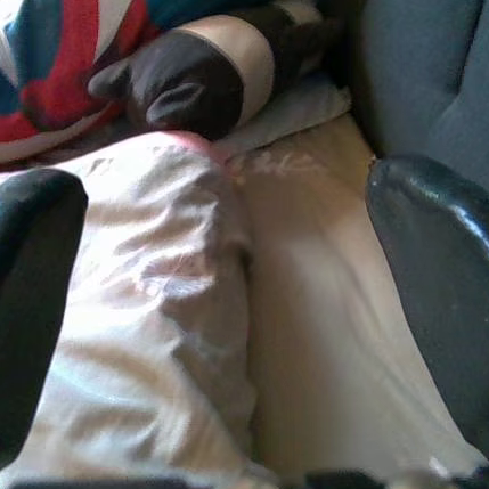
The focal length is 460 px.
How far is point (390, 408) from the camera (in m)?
0.380
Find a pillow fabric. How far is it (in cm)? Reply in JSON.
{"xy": [209, 73], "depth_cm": 50.9}
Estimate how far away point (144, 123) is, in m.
0.523
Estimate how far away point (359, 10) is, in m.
0.559
